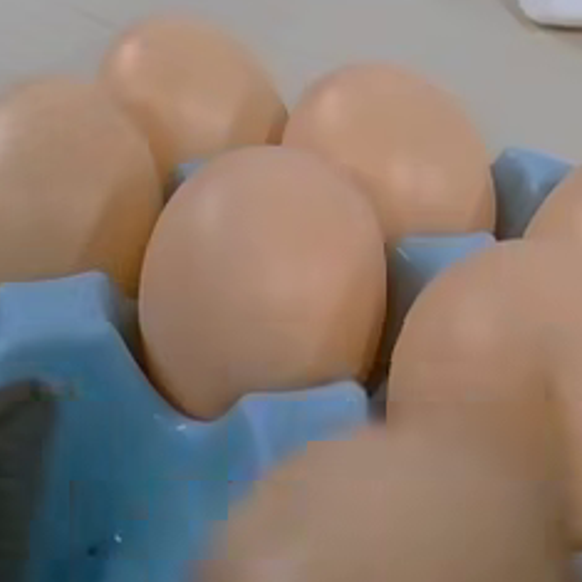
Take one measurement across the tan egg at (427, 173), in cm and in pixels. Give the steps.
Actual span ≈ 5.1 cm
Edges: (323, 77), (489, 230)
Apparent span = √((489 - 323)² + (230 - 77)²) = 226 px
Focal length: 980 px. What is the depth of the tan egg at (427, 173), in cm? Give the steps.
Distance = focal length · actual span / apparent span = 980 · 5.1 / 226 = 22.1 cm
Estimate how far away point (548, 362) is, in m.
0.15
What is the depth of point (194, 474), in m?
0.15
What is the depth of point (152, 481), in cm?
16.0
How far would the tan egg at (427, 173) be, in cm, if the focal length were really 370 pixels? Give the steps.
Distance = focal length · actual span / apparent span = 370 · 5.1 / 226 = 8.3 cm
